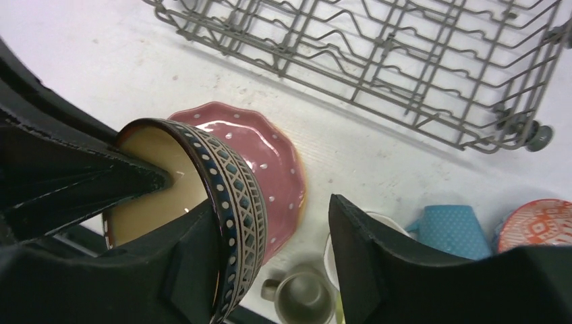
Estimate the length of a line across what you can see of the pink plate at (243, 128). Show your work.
Real span ≈ 17.4 cm
Opposite edges: (211, 102), (295, 229)
Span in pixels = √((295 − 211)² + (229 − 102)²) = 152 px
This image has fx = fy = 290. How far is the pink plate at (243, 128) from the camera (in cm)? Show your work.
Distance = focal length × real span ÷ span in pixels = 290 × 17.4 ÷ 152 = 33.2 cm
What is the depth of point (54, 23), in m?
0.434
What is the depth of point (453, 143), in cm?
37.3
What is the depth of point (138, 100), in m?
0.414
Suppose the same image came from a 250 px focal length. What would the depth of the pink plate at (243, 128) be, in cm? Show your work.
Distance = focal length × real span ÷ span in pixels = 250 × 17.4 ÷ 152 = 28.6 cm
